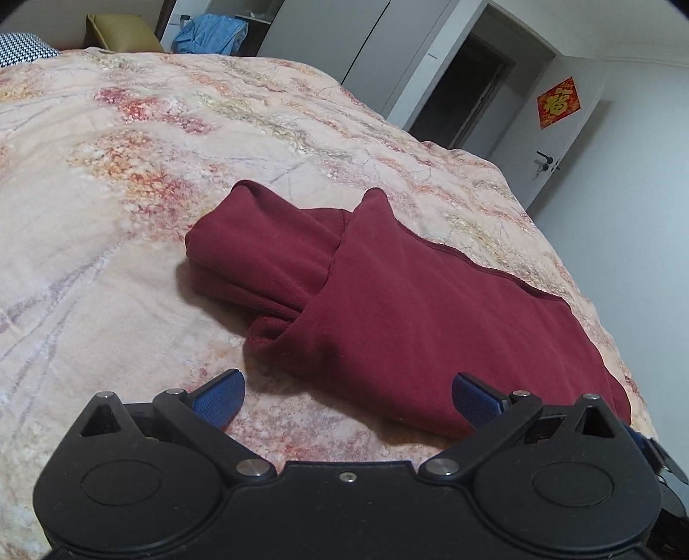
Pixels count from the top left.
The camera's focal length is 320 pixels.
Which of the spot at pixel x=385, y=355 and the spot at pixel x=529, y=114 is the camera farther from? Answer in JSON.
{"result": "spot at pixel x=529, y=114"}

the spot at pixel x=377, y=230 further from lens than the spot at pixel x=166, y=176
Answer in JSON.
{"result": true}

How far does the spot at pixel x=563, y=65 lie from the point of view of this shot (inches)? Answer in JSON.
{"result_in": 69.2}

